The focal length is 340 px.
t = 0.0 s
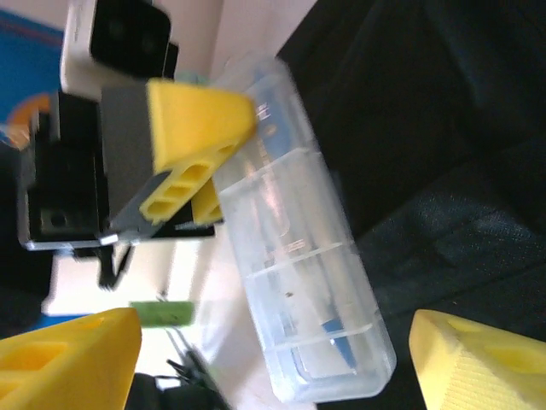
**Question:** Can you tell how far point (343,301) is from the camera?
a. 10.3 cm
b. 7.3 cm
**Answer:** a. 10.3 cm

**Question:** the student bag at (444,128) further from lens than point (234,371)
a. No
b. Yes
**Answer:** a. No

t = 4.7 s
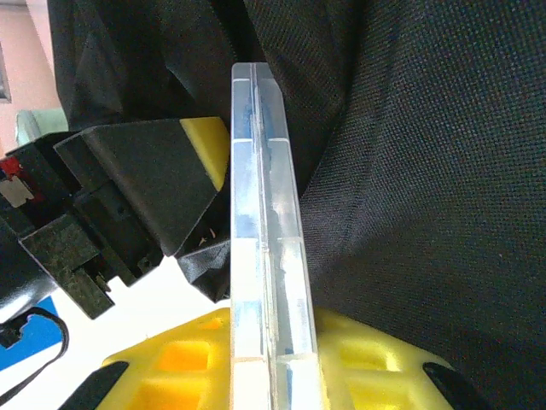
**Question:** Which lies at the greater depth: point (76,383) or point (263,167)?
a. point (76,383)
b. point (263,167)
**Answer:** a. point (76,383)

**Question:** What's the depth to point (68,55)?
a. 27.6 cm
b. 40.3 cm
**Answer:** a. 27.6 cm

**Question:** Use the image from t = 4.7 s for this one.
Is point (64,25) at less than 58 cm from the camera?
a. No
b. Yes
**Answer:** b. Yes

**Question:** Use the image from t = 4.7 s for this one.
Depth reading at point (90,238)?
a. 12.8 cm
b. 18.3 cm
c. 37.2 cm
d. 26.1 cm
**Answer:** a. 12.8 cm

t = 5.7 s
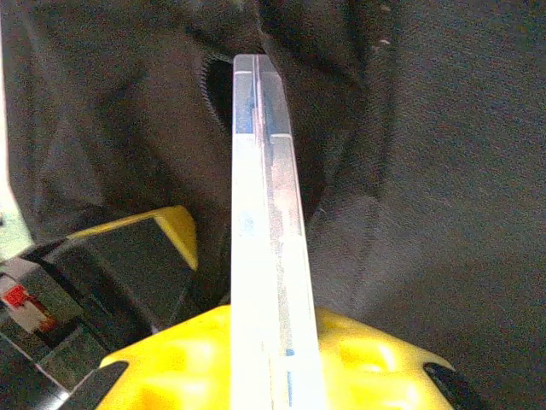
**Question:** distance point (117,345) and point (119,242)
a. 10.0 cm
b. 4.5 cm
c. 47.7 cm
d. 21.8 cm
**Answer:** b. 4.5 cm

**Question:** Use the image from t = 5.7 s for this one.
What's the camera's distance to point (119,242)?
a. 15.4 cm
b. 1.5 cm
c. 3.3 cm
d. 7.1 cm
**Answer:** a. 15.4 cm

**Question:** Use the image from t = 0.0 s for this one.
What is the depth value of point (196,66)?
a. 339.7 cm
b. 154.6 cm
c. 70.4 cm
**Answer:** c. 70.4 cm

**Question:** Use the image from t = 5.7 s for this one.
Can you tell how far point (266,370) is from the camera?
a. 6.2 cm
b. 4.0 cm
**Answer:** a. 6.2 cm

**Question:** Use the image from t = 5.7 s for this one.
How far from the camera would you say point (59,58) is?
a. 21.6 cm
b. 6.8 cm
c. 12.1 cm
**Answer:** a. 21.6 cm

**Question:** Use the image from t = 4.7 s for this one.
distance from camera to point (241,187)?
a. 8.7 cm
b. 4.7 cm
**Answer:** a. 8.7 cm

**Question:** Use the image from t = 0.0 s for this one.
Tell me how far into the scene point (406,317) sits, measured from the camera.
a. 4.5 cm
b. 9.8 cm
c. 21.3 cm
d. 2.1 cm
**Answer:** c. 21.3 cm

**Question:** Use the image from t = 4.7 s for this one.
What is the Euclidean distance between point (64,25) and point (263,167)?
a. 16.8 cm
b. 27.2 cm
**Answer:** b. 27.2 cm

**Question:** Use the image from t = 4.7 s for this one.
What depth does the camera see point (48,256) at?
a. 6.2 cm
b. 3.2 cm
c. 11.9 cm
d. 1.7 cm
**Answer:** c. 11.9 cm

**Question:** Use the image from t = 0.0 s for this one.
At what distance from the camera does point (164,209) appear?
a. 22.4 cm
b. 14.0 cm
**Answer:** b. 14.0 cm

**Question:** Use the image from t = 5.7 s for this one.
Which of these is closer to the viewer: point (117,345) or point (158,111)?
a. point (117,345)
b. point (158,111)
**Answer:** a. point (117,345)

